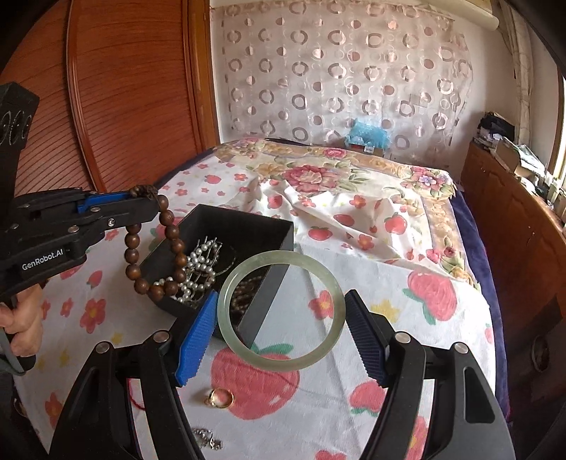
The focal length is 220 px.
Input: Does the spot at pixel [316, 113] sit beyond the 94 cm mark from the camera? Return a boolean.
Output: true
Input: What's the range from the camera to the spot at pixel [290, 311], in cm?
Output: 21.2 cm
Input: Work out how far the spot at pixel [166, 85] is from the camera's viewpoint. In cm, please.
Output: 79.2 cm
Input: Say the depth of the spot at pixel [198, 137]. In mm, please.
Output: 1174 mm
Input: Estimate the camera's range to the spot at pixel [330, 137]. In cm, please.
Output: 180.2 cm
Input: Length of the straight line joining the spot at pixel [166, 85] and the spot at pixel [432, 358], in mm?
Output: 1282 mm
